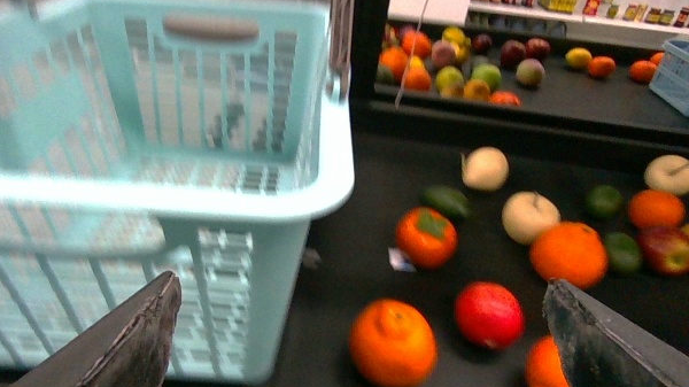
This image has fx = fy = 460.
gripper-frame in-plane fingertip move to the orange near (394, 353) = Right 0.067 m, then down 0.308 m
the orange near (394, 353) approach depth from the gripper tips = 0.249 m
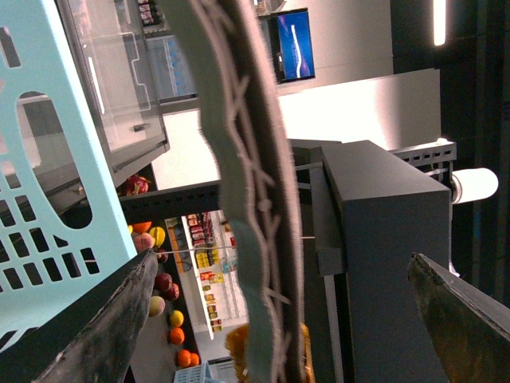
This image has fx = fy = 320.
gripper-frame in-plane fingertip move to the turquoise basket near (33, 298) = Left 0.191 m, then down 0.135 m
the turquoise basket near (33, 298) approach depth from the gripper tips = 0.105 m
